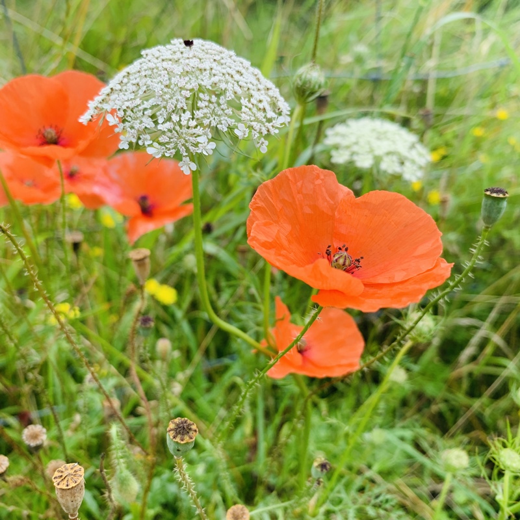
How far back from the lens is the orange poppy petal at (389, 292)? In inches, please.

Estimated at 10.0 in.

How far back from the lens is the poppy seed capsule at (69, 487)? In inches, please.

Estimated at 8.8 in.

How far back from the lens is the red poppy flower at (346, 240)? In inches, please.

Estimated at 11.1 in.

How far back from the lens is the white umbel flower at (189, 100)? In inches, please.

Estimated at 10.6 in.

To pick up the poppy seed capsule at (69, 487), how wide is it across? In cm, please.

Looks like 0.9 cm.

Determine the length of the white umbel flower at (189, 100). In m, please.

close to 0.065 m

